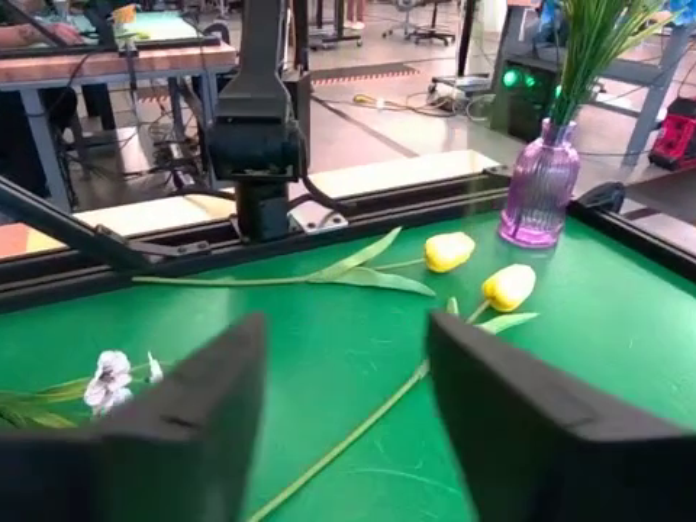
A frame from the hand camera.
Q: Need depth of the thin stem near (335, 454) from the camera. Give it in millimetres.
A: 302
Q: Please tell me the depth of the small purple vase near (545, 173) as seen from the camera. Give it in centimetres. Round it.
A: 48
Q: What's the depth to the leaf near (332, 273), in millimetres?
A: 469
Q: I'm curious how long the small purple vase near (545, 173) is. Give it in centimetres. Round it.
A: 13
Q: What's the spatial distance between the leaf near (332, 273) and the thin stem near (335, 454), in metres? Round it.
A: 0.20
